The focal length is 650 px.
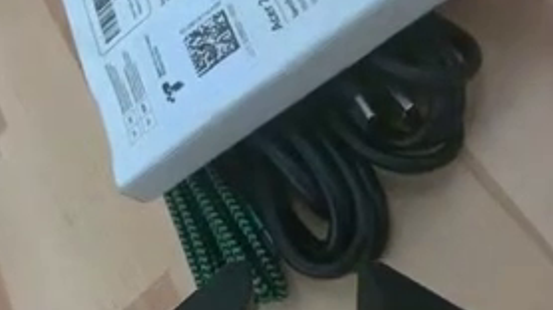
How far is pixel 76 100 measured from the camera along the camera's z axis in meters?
0.245

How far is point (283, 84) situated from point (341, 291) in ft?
0.199

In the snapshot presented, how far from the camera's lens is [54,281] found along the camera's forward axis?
0.233 meters

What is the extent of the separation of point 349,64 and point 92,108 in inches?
4.77

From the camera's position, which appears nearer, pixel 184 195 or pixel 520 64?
pixel 520 64

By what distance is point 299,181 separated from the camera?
0.166 metres

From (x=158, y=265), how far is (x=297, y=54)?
0.315 ft

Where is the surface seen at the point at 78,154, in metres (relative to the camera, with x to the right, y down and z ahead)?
(-0.074, 0.000, 0.239)

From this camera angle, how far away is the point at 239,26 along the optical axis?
157mm

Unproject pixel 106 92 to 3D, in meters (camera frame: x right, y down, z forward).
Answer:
(-0.047, -0.017, 0.176)

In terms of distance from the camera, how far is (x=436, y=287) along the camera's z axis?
0.164m

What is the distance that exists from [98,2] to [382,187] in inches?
3.81

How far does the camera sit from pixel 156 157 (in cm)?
16.2

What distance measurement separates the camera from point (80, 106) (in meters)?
0.243

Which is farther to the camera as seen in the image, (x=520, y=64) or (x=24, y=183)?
(x=24, y=183)

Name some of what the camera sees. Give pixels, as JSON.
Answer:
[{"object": "black cable", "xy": [372, 152]}]

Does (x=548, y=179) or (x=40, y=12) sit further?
(x=40, y=12)

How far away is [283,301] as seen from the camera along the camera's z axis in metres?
0.184
